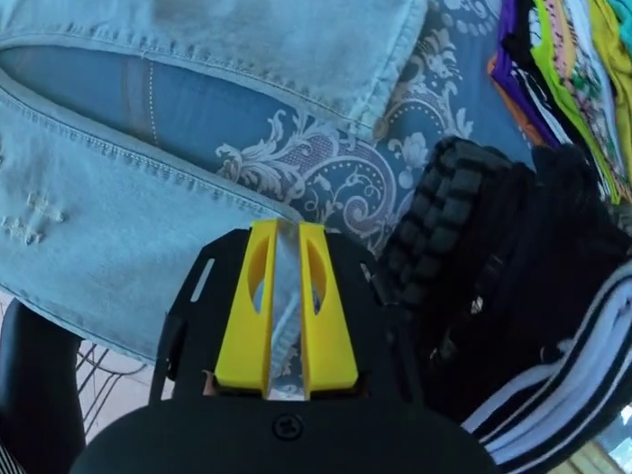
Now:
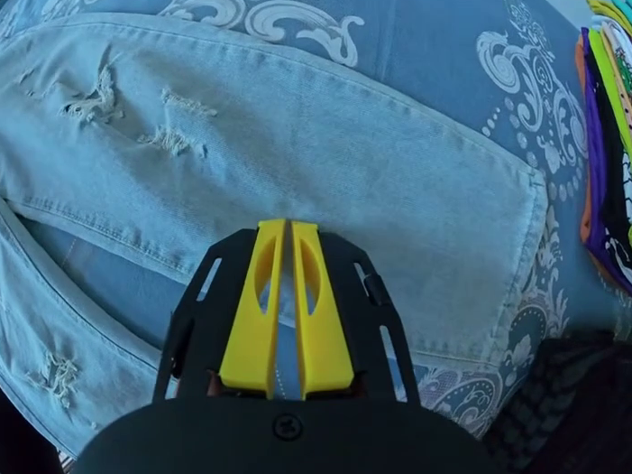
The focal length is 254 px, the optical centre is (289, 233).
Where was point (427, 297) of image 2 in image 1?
[288, 48]
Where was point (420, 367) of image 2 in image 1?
[284, 116]
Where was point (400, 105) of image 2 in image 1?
out of view
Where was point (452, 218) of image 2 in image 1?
[320, 0]
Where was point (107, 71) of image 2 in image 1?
out of view
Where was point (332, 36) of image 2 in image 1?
out of view
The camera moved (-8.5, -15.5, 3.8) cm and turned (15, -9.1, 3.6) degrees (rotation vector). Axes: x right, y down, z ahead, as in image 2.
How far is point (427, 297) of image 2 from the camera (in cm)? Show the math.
Match in image 1: (288, 48)
Lens distortion: too large to triangulate
Depth by eye ≈ 17.8 cm
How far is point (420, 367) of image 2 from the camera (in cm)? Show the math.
Match in image 1: (284, 116)
Lens distortion: too large to triangulate
Depth by eye ≈ 17.9 cm
